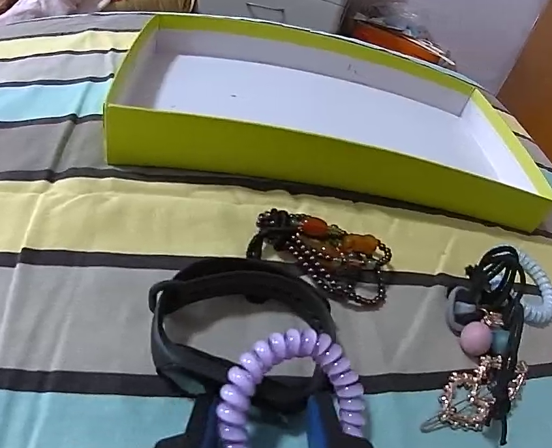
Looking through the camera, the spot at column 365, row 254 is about 174 millimetres away.
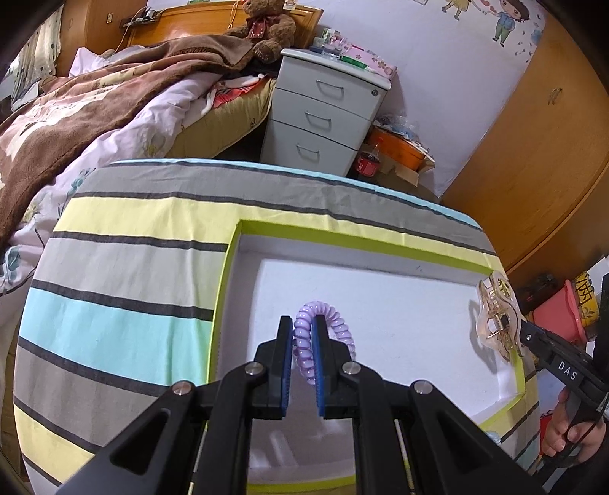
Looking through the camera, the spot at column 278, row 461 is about 95 millimetres away.
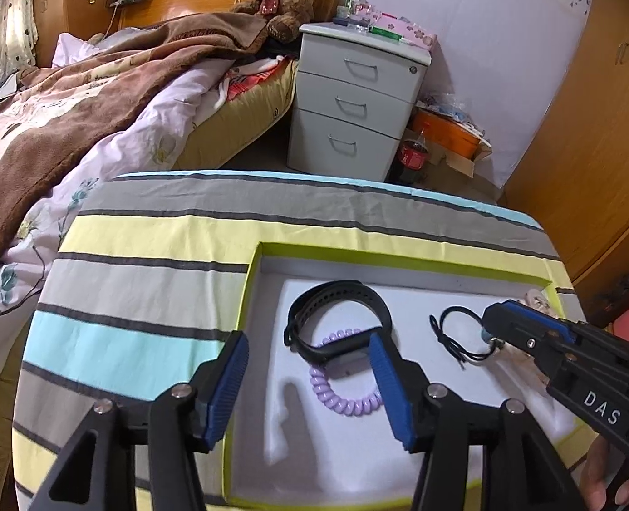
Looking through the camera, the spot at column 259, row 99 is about 708 millimetres away.
